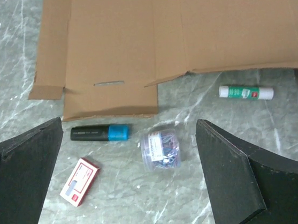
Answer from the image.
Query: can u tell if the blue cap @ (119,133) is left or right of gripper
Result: That's left.
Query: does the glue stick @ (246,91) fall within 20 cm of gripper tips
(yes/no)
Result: No.
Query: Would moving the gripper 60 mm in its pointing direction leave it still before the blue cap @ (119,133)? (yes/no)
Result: Yes.
